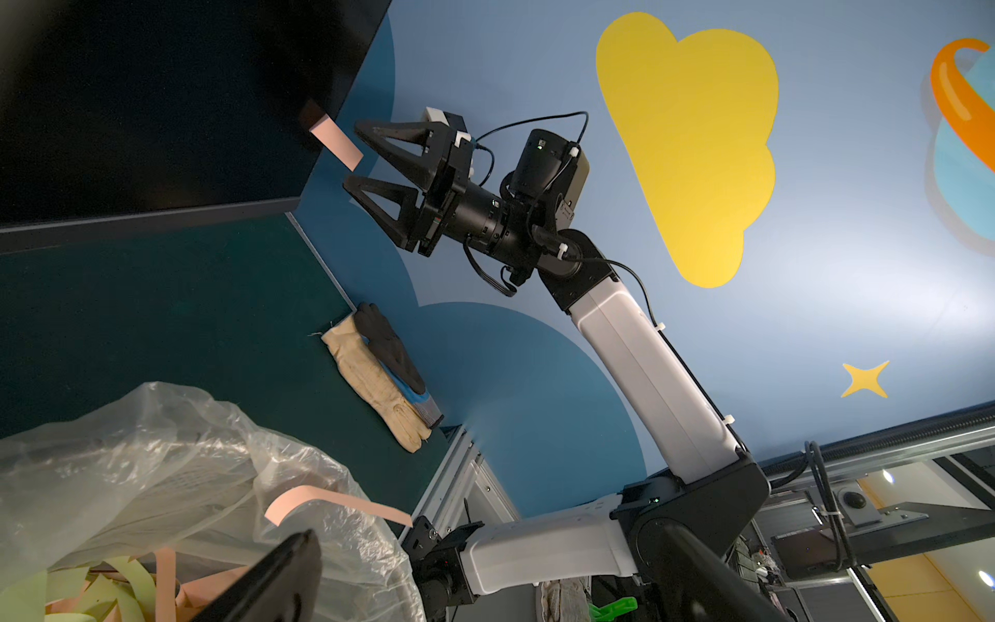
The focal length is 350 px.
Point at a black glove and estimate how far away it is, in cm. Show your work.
Pixel: (389, 345)
Edge pixels: (359, 304), (417, 393)
Size in the image = sqrt((417 - 359)**2 + (393 - 304)**2) = 106 px
Real size ~ 17.9 cm
Depth = focal length * real size / size in the image = 350 * 17.9 / 106 = 59.1 cm
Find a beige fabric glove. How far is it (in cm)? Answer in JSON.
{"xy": [371, 378], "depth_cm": 58.5}
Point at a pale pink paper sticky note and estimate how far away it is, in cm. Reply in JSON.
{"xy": [336, 142], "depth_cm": 30.4}
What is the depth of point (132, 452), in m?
0.13
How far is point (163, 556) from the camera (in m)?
0.22
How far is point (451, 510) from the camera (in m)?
0.62
